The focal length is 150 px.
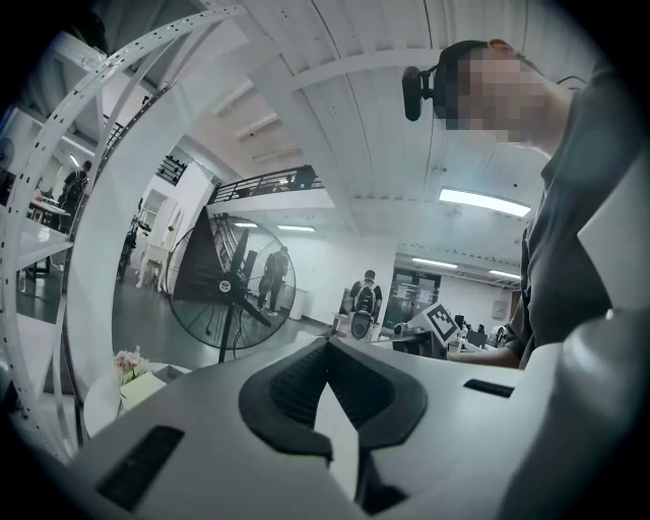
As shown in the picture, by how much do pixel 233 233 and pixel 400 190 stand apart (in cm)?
228.0

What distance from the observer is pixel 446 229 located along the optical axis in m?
2.50

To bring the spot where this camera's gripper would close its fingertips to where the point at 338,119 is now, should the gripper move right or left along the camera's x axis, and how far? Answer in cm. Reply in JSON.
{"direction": "right", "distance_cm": 14.0}

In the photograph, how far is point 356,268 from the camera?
3388 mm

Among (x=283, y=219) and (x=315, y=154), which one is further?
(x=283, y=219)

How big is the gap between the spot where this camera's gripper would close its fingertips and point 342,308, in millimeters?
3294

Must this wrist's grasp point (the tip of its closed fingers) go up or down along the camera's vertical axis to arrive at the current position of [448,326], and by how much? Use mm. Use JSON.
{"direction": "down", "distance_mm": 53}

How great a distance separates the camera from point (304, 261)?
386.6 centimetres

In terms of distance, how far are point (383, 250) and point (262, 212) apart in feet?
10.09

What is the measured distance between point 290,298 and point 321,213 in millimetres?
2610

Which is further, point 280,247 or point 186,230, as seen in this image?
point 186,230

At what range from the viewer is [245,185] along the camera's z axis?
4.36 meters

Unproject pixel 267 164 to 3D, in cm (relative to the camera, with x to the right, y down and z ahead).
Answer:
(-221.7, -370.3, 519.2)

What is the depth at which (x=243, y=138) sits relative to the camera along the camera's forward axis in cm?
442.0

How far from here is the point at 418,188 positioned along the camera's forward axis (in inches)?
74.28

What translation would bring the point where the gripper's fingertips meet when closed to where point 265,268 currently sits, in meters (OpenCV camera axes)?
(-0.345, 0.001, 0.730)

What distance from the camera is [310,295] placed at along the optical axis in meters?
3.58

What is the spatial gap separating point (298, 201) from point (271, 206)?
28.13 inches

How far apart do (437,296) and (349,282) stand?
10.772 feet

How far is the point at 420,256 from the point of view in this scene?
3656mm

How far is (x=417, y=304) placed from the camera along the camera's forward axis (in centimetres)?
441.3

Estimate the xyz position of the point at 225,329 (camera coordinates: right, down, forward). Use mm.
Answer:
(-620, 444, 815)

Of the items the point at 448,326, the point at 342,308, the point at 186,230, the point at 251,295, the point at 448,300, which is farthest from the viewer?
the point at 448,300

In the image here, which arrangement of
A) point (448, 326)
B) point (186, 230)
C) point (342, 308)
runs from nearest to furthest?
1. point (448, 326)
2. point (186, 230)
3. point (342, 308)

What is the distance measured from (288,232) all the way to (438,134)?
3.88m

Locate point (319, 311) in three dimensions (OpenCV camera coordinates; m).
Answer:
(-0.122, 1.202, 3.406)
